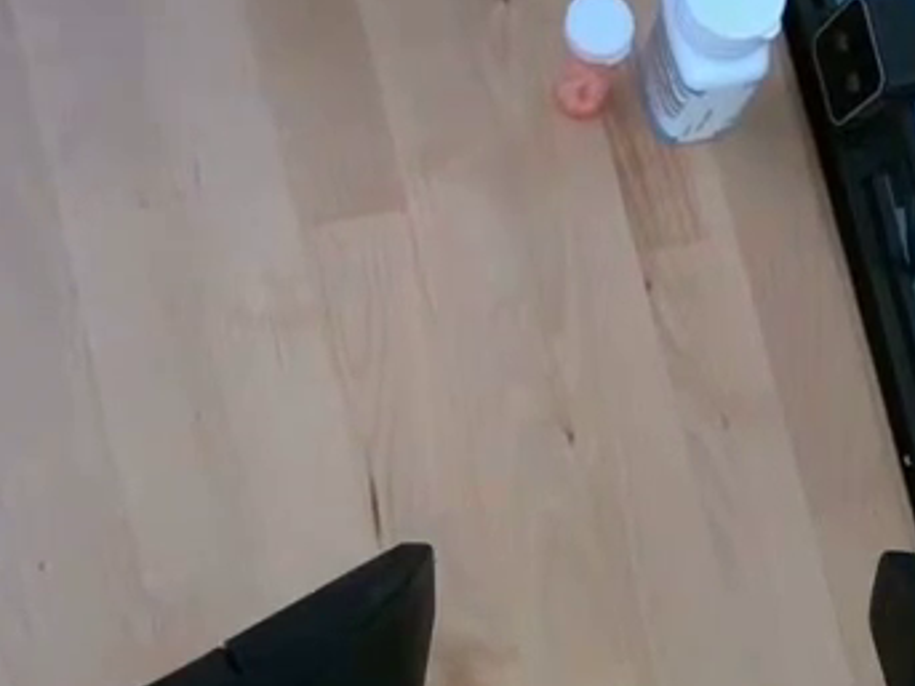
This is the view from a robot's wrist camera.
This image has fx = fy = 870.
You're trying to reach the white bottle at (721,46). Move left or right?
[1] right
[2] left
[1] right
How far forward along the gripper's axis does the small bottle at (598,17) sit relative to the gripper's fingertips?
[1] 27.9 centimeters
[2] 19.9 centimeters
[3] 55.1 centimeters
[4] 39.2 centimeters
[1] 27.9 centimeters
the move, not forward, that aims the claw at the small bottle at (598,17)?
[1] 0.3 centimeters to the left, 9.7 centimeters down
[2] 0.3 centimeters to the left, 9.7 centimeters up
[2] 0.3 centimeters to the left, 9.7 centimeters up
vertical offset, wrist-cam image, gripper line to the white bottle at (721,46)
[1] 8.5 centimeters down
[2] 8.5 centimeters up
[2] 8.5 centimeters up
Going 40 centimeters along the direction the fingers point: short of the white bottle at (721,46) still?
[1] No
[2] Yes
[1] No
